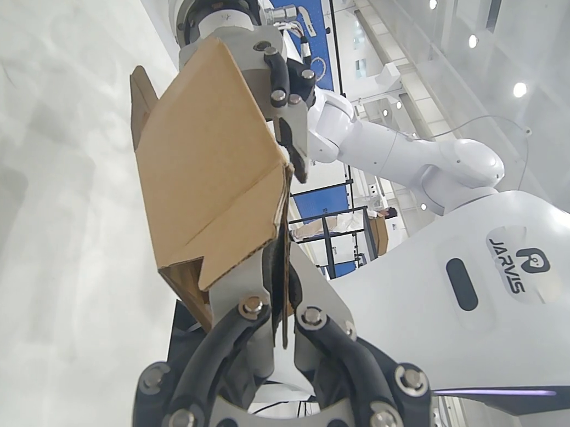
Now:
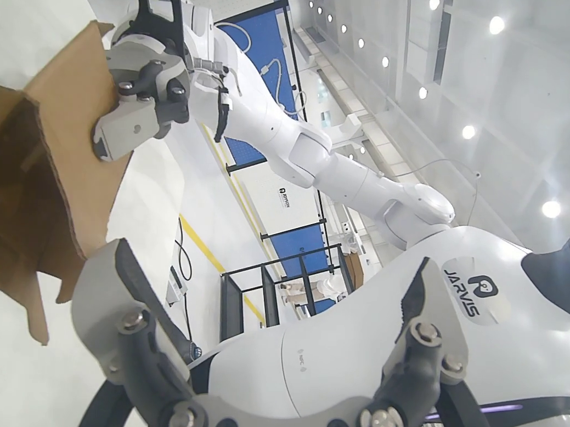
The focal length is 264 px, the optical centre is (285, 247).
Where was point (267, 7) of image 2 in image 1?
out of view
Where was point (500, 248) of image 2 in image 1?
[554, 219]
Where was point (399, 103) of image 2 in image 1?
[445, 52]
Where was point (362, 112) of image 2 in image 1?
[402, 61]
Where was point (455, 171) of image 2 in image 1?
[500, 134]
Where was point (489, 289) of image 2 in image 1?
[539, 264]
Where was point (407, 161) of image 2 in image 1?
[447, 119]
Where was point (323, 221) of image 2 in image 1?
[349, 181]
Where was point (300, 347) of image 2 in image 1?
hidden
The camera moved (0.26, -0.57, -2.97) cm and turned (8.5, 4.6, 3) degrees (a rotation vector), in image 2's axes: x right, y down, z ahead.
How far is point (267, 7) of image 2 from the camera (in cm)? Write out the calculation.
Same point in image 1: out of view, so can't triangulate
Depth ≈ 220.8 cm
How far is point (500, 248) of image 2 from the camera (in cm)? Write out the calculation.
Same point in image 1: (554, 219)
Lens distortion: too large to triangulate
Depth ≈ 38.3 cm
